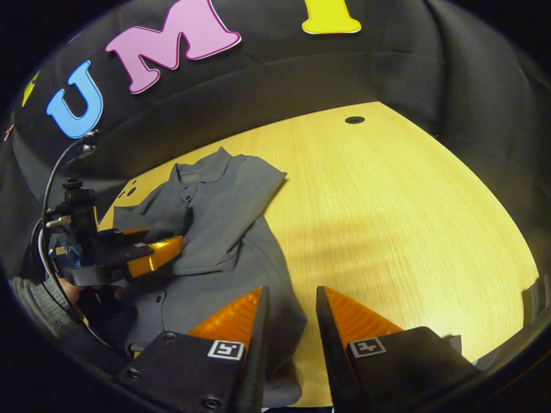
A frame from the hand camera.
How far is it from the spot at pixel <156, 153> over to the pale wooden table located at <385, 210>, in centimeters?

Straight line: 78.2 cm.

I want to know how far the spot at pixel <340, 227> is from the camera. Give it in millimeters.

Roughly 256 mm.

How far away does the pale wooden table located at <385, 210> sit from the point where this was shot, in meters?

Roughly 0.245 m.

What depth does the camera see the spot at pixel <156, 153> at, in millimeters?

That's 667 mm.

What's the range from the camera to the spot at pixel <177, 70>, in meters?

The depth is 0.387 m.

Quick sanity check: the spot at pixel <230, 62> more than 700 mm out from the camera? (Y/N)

N

